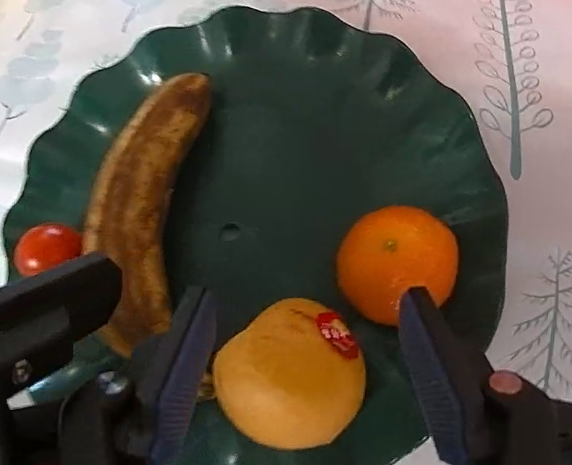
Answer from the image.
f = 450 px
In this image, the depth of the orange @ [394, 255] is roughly 15.3 cm.
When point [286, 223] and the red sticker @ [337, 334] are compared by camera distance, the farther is point [286, 223].
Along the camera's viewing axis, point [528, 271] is 17.9 cm out.
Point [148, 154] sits 18.8 cm from the camera.
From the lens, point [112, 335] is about 16.9 cm away.
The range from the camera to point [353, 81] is 20.8 cm.
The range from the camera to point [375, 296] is 15.7 cm.
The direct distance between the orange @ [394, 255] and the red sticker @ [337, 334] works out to 3.4 cm.
